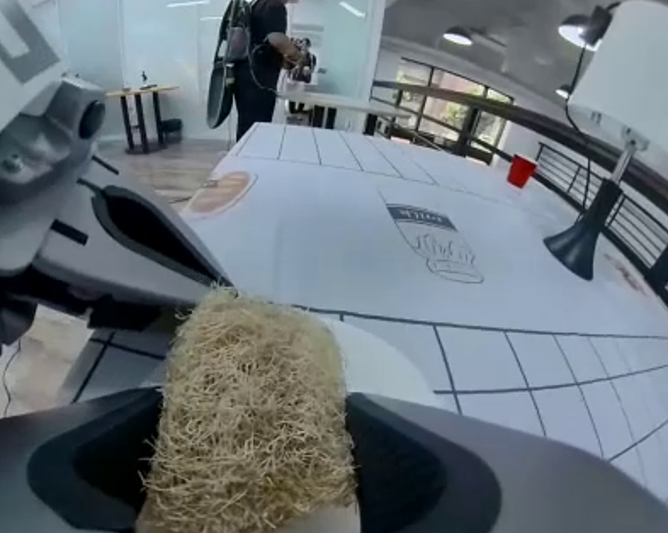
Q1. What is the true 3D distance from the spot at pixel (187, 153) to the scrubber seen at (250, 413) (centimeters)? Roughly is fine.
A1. 325 centimetres

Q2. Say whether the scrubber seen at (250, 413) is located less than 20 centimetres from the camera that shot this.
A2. yep

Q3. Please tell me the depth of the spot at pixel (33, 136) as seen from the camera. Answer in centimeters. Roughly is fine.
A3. 4 centimetres

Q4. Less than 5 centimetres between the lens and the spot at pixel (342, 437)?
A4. nope

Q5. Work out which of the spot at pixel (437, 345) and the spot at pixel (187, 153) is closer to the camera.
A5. the spot at pixel (437, 345)

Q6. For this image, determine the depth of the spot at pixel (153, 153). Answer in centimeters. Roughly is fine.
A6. 243 centimetres

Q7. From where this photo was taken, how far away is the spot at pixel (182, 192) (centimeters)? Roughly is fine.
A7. 179 centimetres

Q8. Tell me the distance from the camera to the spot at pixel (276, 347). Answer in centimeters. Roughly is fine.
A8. 9 centimetres

